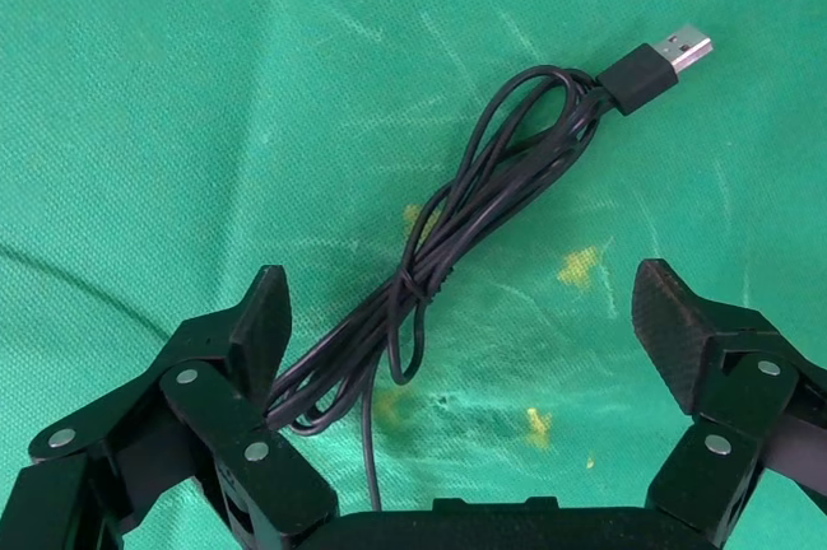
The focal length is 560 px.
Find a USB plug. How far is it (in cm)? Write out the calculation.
Location: (660, 63)
Endpoints: (613, 96), (702, 33)
Span in the image = √((702 − 613)² + (96 − 33)²) = 109 px
True span ≈ 3.3 cm
Distance from the camera = focal length × true span ÷ span in the image = 560 × 3.3 ÷ 109 = 17.0 cm
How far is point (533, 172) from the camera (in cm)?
16.6
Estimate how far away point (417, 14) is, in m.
0.165
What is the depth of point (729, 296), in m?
0.204
